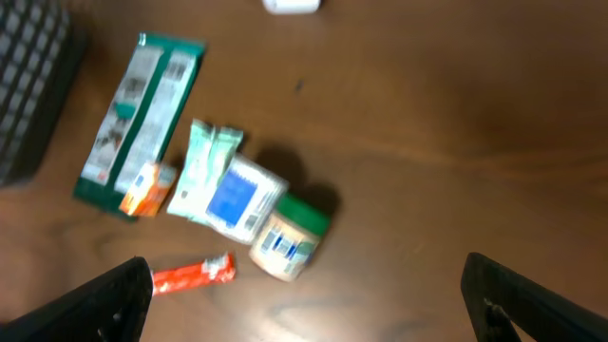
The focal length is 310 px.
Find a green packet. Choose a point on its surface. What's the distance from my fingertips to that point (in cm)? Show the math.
Where the fingertips would meet: pixel (300, 282), depth ≈ 9.5 cm
Green packet: pixel (142, 117), depth ≈ 49.6 cm
Forward = object depth - fingertip depth = 49.6 - 9.5 = 40.1 cm
Right of the fingertips ≈ -25.5 cm
Down from the fingertips ≈ -11.9 cm
Straight-line distance = √(forward² + right² + down²) = √(40.1² + (-25.5)² + (-11.9)²) = 49.0 cm
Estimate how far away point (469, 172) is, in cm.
36.9
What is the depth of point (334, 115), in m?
0.428
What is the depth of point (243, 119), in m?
0.462
